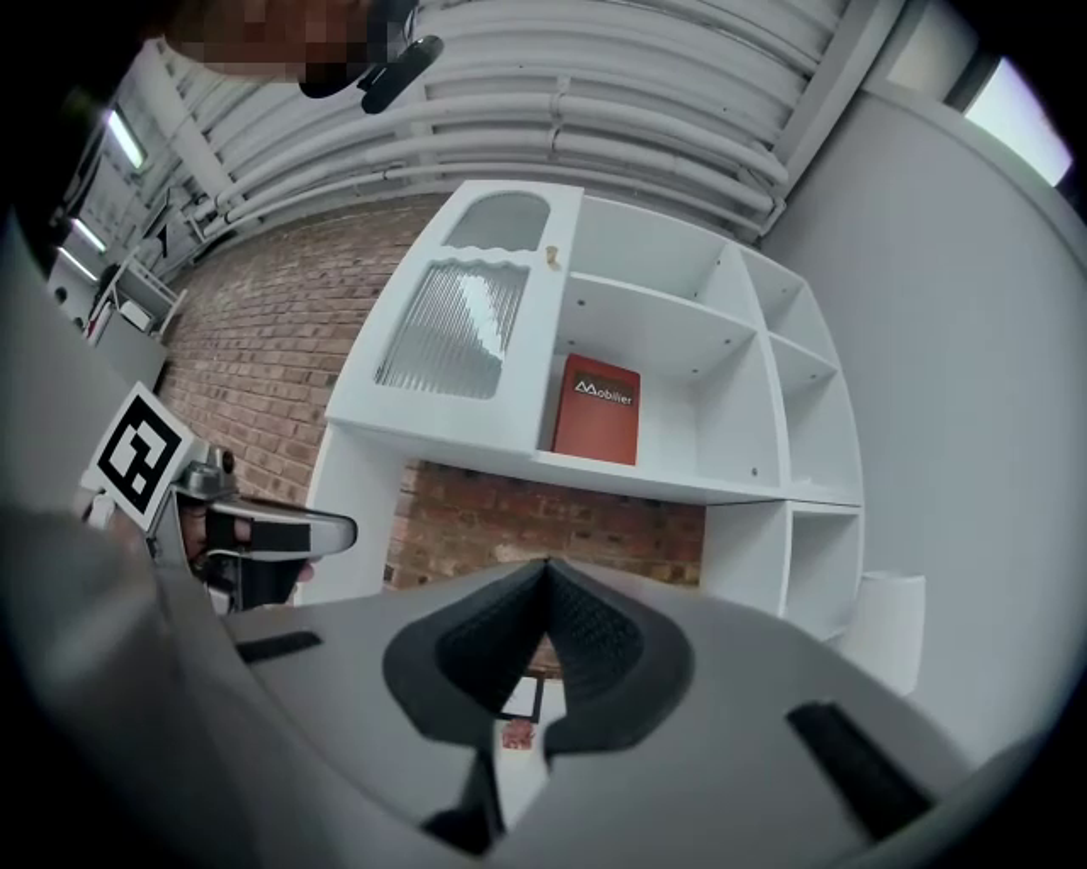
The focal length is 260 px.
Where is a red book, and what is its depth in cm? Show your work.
Pixel: (597, 411)
Endpoints: (560, 402), (637, 415)
Apparent size = sqrt((637 - 560)**2 + (415 - 402)**2) = 78 px
Actual size ~ 16.7 cm
Distance = focal length * actual size / apparent size = 260 * 16.7 / 78 = 55.7 cm
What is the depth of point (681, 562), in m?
0.572
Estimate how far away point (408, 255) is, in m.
0.379
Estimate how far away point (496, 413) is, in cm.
30.4
